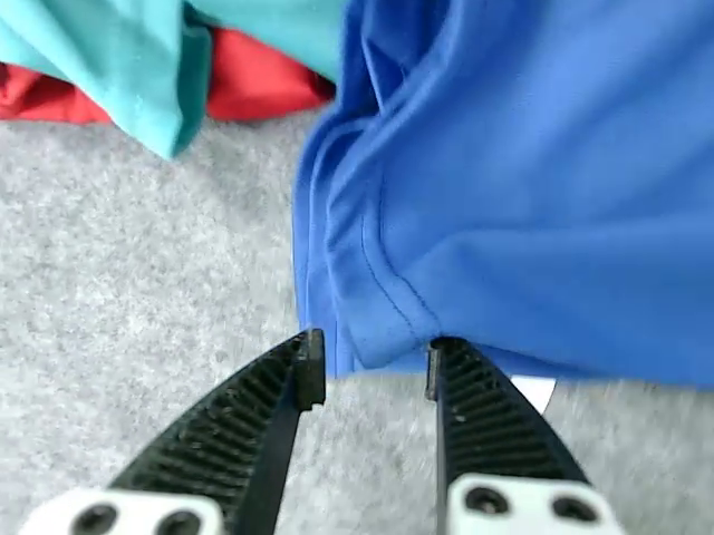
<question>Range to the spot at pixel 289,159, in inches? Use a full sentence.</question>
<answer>The estimated depth of the spot at pixel 289,159 from the camera is 6.7 inches.</answer>
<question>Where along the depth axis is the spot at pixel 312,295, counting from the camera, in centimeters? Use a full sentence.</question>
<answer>The distance from the camera to the spot at pixel 312,295 is 17.3 centimeters.</answer>
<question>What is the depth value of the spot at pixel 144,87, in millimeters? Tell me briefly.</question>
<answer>The depth of the spot at pixel 144,87 is 129 millimeters.</answer>
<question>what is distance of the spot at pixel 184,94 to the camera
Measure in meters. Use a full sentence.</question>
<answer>The spot at pixel 184,94 has a depth from the camera of 0.142 meters.</answer>
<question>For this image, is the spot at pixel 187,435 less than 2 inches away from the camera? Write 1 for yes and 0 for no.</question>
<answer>0</answer>
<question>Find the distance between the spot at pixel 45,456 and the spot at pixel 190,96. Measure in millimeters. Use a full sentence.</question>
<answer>Measured point to point, the spot at pixel 45,456 and the spot at pixel 190,96 are 156 millimeters apart.</answer>
